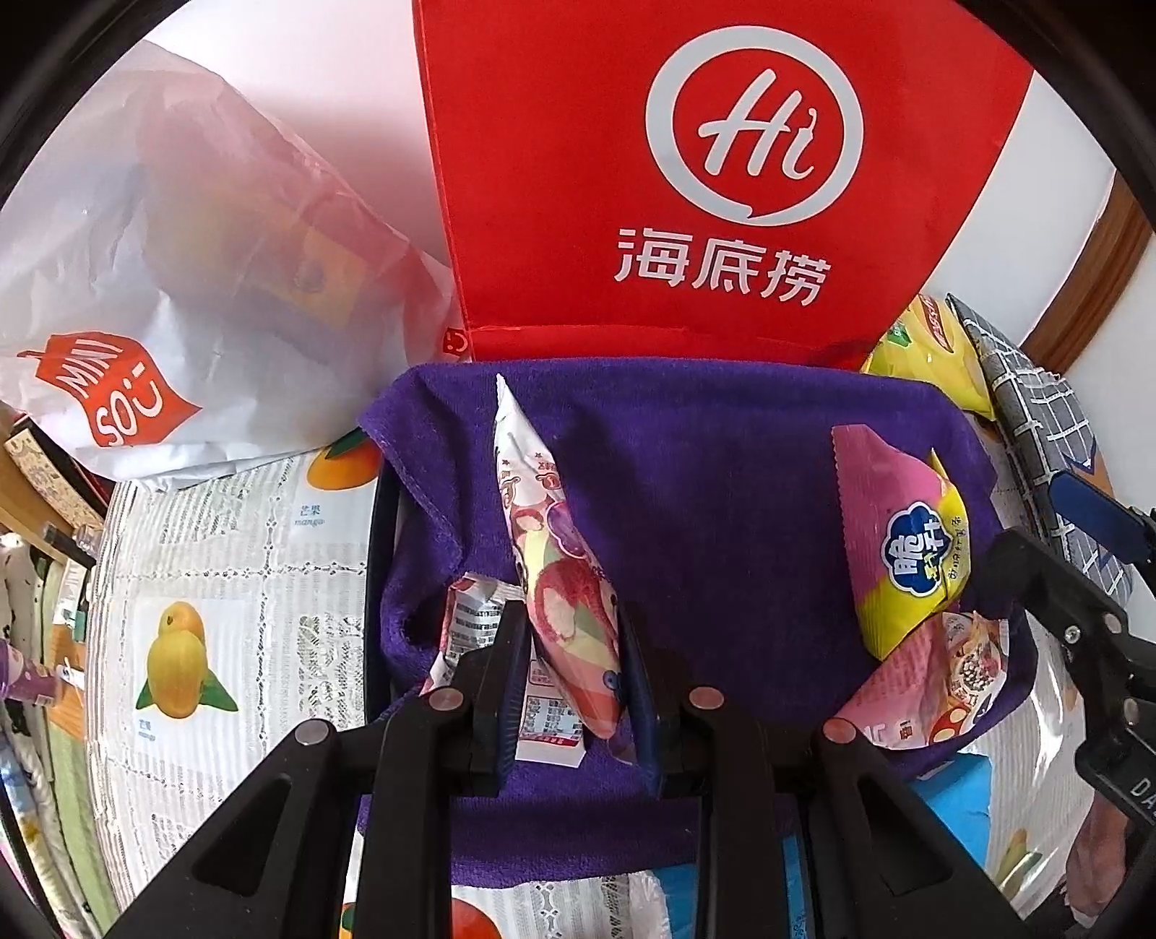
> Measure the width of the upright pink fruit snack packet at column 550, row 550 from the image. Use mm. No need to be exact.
19 millimeters
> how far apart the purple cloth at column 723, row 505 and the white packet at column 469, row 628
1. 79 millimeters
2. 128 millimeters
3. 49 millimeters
2
